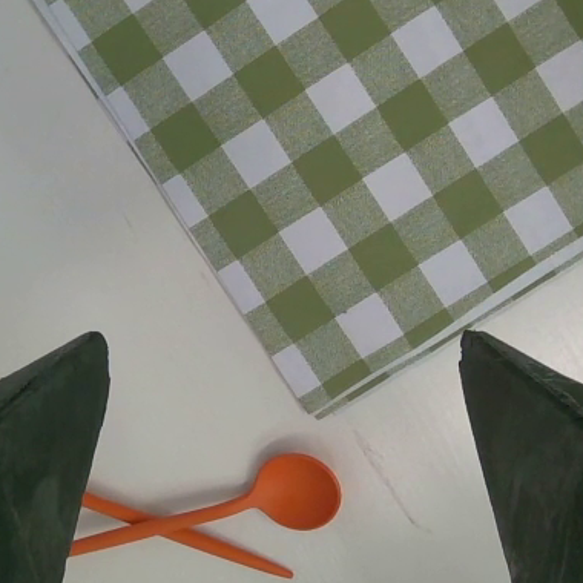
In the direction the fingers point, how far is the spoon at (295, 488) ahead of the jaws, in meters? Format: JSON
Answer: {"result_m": 0.029}
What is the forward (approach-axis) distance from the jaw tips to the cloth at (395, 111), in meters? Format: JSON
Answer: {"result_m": 0.161}
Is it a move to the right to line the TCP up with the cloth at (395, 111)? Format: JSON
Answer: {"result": true}
